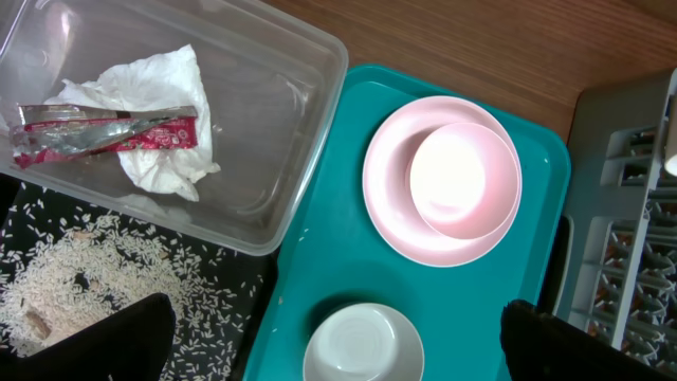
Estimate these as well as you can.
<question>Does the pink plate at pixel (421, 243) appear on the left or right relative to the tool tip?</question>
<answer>right</answer>
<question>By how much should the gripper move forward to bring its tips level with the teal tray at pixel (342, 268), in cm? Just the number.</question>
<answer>23.1</answer>
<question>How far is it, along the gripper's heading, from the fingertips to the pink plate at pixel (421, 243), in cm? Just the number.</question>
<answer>24.6</answer>
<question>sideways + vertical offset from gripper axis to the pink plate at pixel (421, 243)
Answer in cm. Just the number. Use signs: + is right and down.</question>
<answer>[9.0, 14.7]</answer>
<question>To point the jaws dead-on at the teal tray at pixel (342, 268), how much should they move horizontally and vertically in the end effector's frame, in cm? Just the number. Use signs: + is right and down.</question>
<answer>[0.3, 16.9]</answer>
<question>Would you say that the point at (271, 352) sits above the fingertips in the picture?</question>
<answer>no</answer>
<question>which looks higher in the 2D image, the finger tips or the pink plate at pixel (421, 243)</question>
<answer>the pink plate at pixel (421, 243)</answer>
